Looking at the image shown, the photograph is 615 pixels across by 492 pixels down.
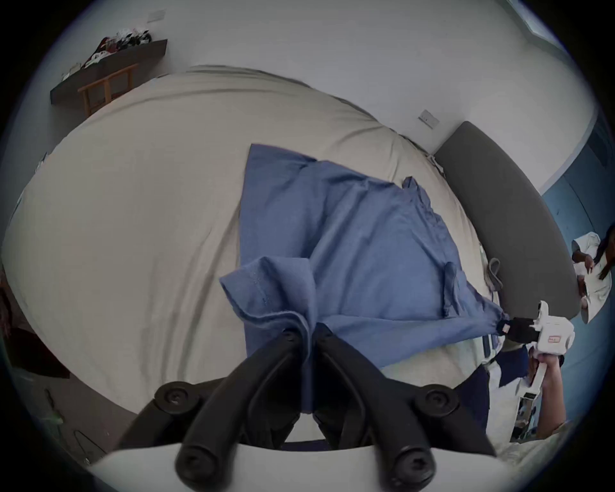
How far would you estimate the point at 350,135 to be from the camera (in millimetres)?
592

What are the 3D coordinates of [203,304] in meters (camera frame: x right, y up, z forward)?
(-0.120, -0.067, 0.182)

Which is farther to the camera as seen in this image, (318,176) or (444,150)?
(444,150)

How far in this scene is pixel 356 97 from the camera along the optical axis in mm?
931

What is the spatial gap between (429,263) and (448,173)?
1.152 meters

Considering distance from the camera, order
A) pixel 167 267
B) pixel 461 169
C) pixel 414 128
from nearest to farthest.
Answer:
1. pixel 167 267
2. pixel 461 169
3. pixel 414 128

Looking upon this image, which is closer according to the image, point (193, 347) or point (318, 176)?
point (193, 347)

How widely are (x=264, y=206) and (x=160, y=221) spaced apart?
16.1 cm

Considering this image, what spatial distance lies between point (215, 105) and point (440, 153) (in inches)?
61.86

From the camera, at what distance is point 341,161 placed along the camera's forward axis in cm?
44.8

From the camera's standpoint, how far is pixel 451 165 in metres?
1.000

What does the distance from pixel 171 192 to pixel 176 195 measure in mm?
14

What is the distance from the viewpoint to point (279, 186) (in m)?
0.312

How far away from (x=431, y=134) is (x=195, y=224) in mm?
1661

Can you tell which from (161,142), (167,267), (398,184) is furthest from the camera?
(398,184)

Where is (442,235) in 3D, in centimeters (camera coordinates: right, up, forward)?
(43.3, 3.5, 48.1)

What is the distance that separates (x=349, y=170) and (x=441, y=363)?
19.34 inches

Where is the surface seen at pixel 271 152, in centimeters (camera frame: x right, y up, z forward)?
(-7.7, 20.1, 35.1)

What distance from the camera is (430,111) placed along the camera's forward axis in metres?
0.895

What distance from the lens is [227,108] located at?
15.86 inches

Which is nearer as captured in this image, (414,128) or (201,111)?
(201,111)

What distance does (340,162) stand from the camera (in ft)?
1.459

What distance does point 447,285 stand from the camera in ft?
1.130
